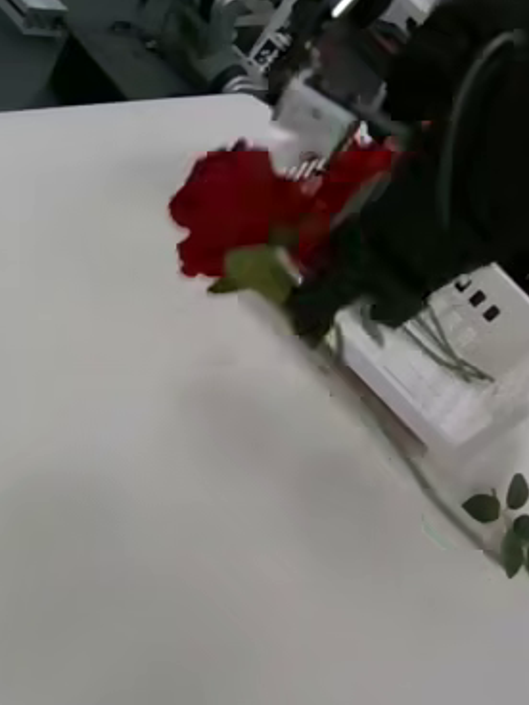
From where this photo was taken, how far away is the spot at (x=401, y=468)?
71.3 centimetres, roughly.
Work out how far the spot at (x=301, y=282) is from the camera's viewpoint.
44.1 centimetres from the camera.
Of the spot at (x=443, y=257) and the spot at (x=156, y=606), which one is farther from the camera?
Looks like the spot at (x=156, y=606).
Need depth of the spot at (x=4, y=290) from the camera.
56.2 centimetres.
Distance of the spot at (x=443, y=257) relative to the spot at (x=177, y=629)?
Straight line: 26.8 centimetres.
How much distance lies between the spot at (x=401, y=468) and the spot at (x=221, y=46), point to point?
188.1 centimetres
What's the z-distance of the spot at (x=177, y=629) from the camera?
Looks like 44.7 centimetres.
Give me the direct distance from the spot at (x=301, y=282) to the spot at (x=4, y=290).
Roughly 24.5 centimetres in a straight line.
